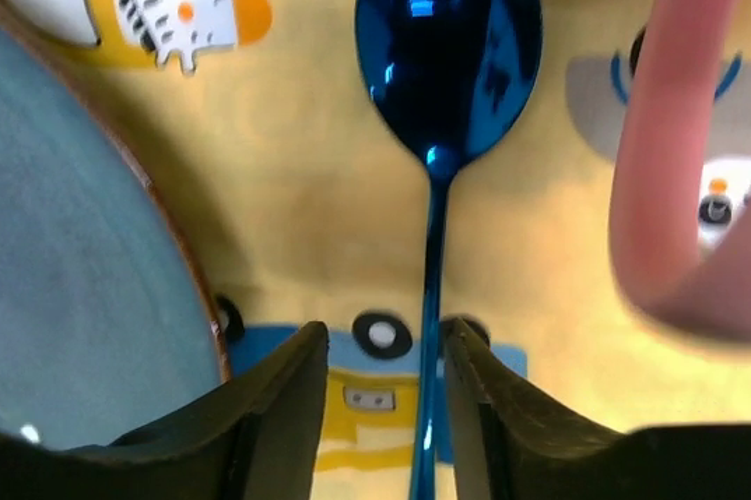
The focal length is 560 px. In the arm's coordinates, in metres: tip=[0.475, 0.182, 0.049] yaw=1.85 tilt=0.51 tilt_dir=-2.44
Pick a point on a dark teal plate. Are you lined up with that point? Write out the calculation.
Dark teal plate: at (86, 330)
Where the gripper would land: (395, 307)
Gap right in the picture ≈ -0.102 m
Gap up in the picture ≈ -0.015 m
Picture right, in the arm's axes = (cos(yaw), sin(yaw)) = (cos(1.85), sin(1.85)) = (-0.276, 0.961)
Picture up, in the arm's axes = (-sin(yaw), cos(yaw)) = (-0.961, -0.276)
Move = gap right × picture right + gap up × picture up = -0.102 × (-0.276, 0.961) + (-0.015) × (-0.961, -0.276) = (0.043, -0.094) m
New position = tip + move = (0.475, 0.182) + (0.043, -0.094) = (0.518, 0.088) m
Length of the move = √(0.043² + (-0.094)²) = 0.103 m
Lined up (within 0.02 m)? 0.103 ≥ 0.02, so no
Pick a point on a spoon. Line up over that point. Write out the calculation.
Spoon: at (449, 6)
Where the gripper would land: (395, 307)
Gap right in the picture ≈ 0.016 m
Gap up in the picture ≈ 0.079 m
Picture right, in the arm's axes = (cos(yaw), sin(yaw)) = (cos(1.85), sin(1.85)) = (-0.276, 0.961)
Picture up, in the arm's axes = (-sin(yaw), cos(yaw)) = (-0.961, -0.276)
Move = gap right × picture right + gap up × picture up = 0.016 × (-0.276, 0.961) + 0.079 × (-0.961, -0.276) = (-0.080, -0.006) m
New position = tip + move = (0.475, 0.182) + (-0.080, -0.006) = (0.395, 0.176) m
Length of the move = √((-0.080)² + (-0.006)²) = 0.080 m
Already lined up (within 0.02 m)? 0.080 ≥ 0.02, so no
